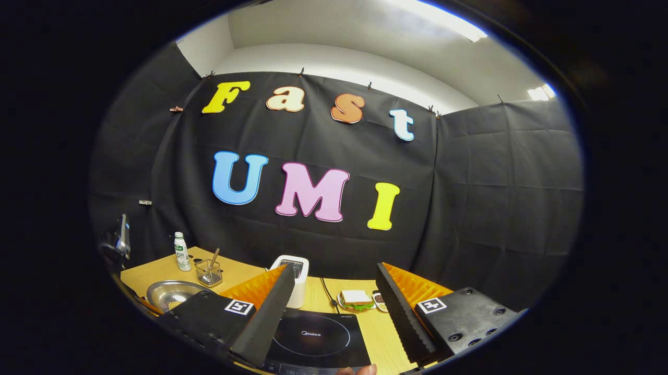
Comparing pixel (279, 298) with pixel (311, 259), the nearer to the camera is pixel (279, 298).
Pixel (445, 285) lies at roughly 28.3in from the camera.
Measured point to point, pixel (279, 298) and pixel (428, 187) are 47.0in apart.
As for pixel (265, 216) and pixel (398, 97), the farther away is pixel (398, 97).
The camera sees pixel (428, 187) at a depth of 41.4in.
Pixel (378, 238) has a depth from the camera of 38.1in.
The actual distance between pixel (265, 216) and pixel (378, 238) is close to 26.4in.
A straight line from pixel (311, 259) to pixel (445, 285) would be 34.5in long.
